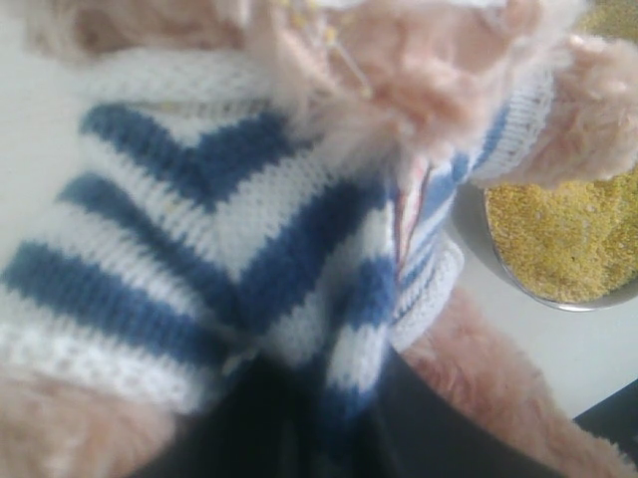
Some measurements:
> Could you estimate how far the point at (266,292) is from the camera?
2.8 in.
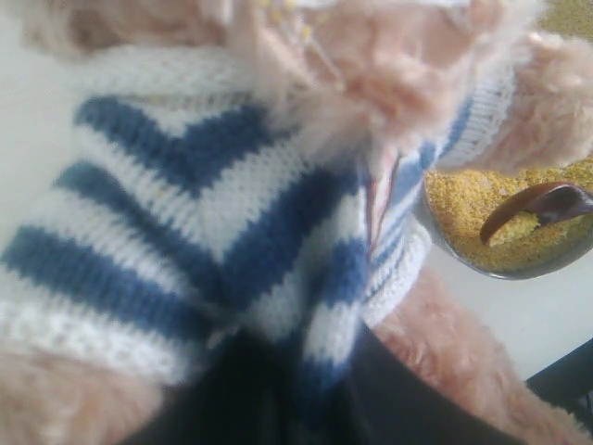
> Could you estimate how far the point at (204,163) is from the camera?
2.9 in.
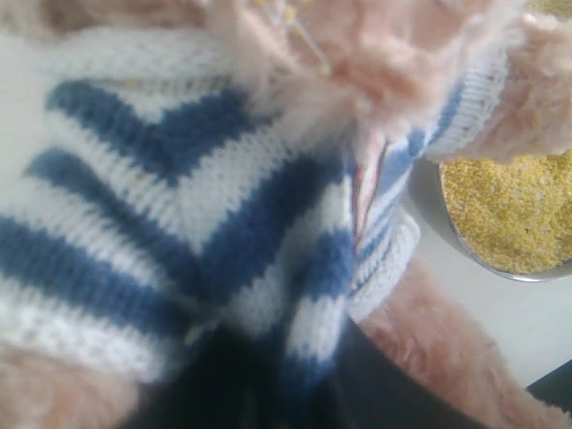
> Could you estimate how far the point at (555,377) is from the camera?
14.5 in.
